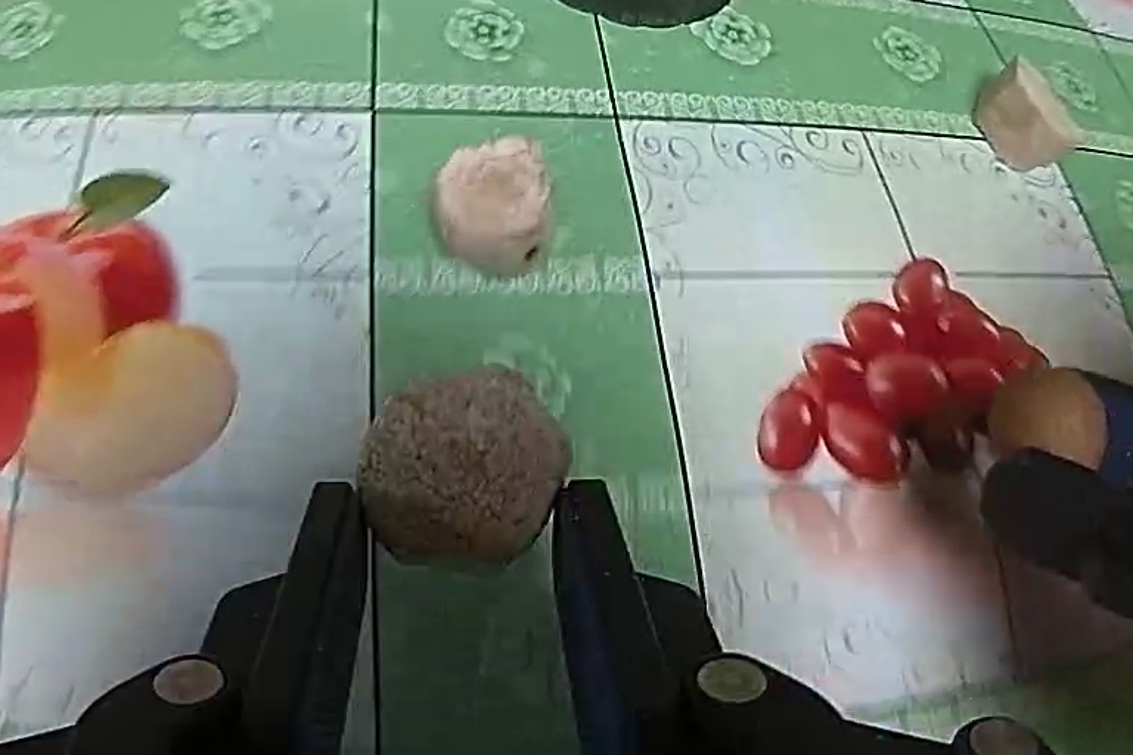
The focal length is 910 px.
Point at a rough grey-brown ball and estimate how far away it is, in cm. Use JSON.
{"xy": [456, 482], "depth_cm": 11.4}
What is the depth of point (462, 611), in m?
0.150
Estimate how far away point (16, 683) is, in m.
0.134
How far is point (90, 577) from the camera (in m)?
0.147
